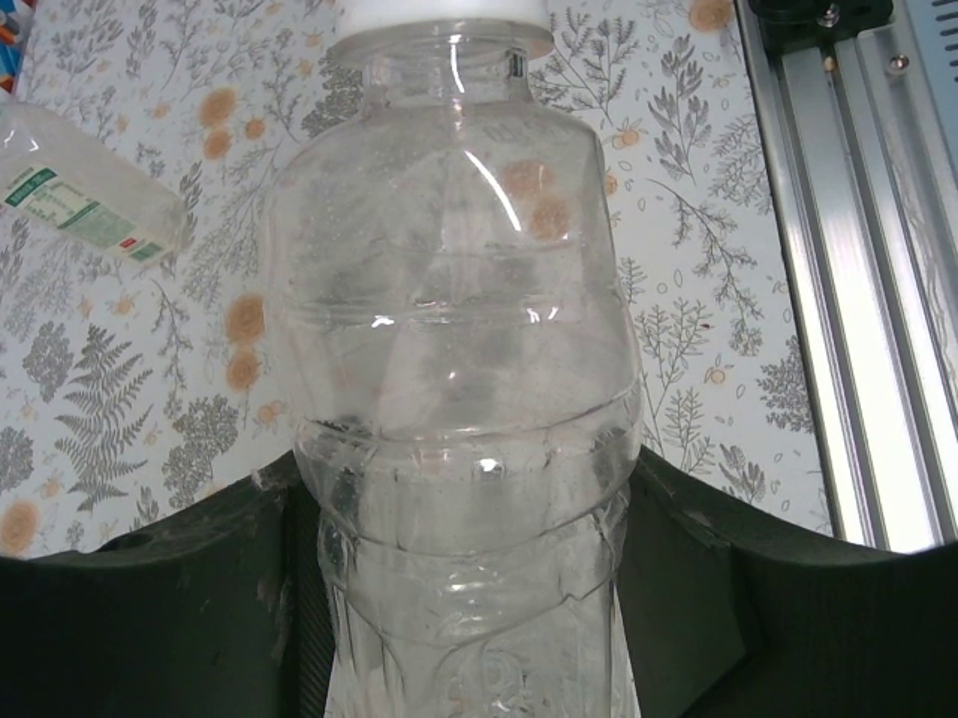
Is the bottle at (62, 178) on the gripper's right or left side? Horizontally, the bottle at (62, 178) is offset from the gripper to the left.
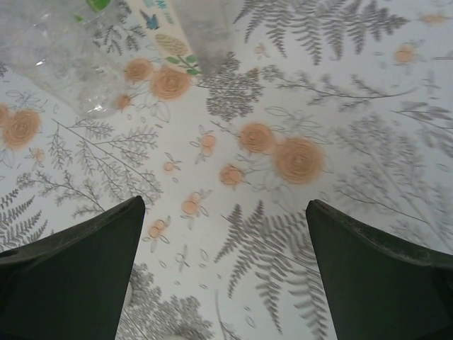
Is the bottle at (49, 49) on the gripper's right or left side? Horizontally, the bottle at (49, 49) is offset from the gripper to the left.
